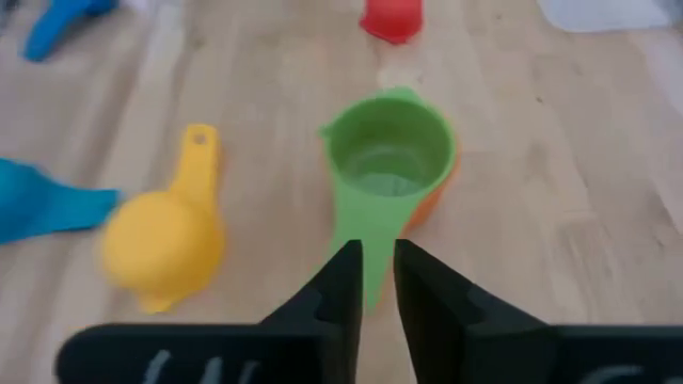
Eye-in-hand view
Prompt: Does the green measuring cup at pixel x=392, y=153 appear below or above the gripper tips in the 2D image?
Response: above

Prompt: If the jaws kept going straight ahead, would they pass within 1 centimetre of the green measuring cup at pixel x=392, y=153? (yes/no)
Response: no

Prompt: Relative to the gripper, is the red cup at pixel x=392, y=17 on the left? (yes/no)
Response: no

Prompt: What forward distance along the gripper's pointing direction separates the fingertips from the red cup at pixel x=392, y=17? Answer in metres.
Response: 0.259 metres

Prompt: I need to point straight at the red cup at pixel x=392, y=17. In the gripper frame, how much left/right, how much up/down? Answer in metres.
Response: right by 0.035 metres; up by 0.096 metres

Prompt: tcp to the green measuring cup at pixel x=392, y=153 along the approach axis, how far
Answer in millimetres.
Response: 148 millimetres

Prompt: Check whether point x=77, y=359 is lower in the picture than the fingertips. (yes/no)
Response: yes

